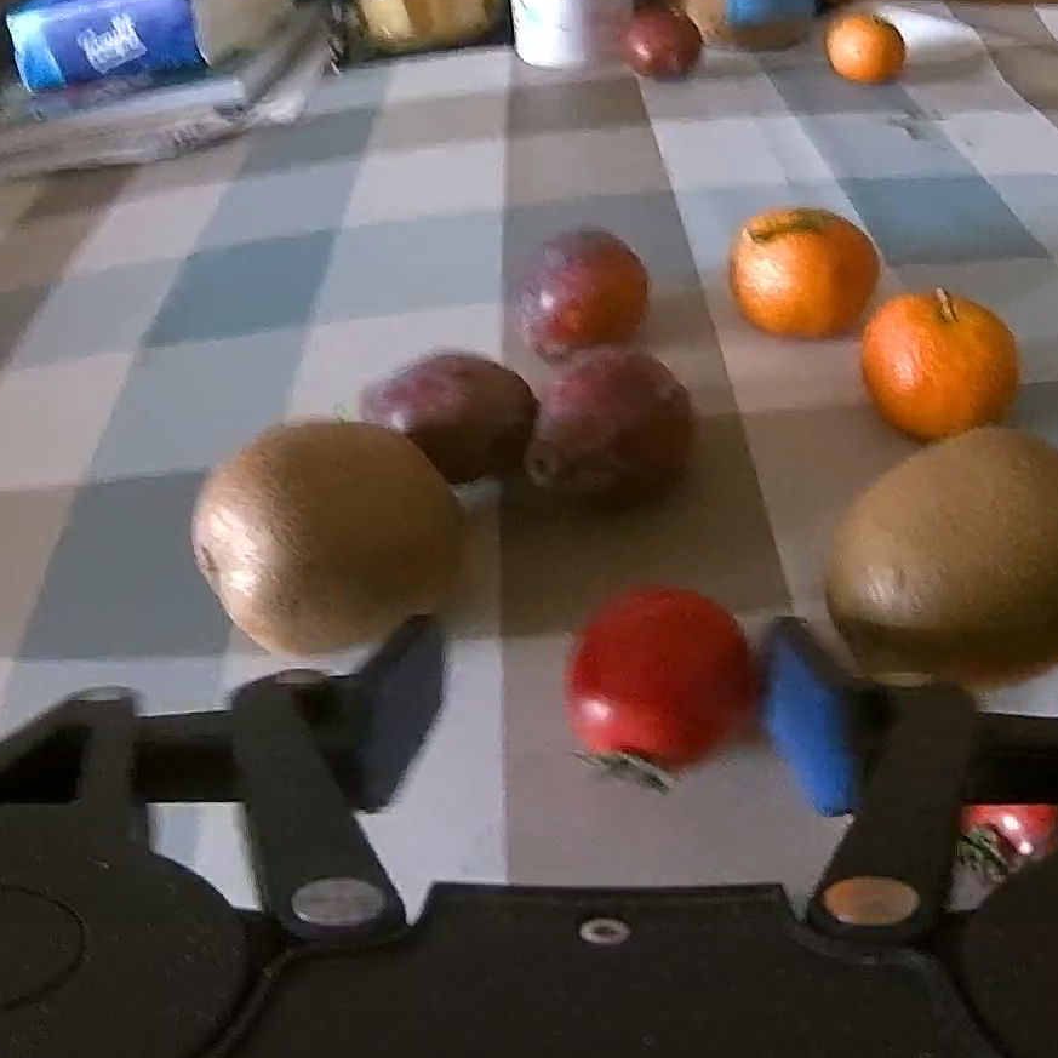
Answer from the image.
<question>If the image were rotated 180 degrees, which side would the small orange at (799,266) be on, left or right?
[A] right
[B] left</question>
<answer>B</answer>
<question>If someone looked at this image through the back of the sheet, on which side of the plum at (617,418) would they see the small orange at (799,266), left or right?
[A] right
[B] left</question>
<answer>B</answer>
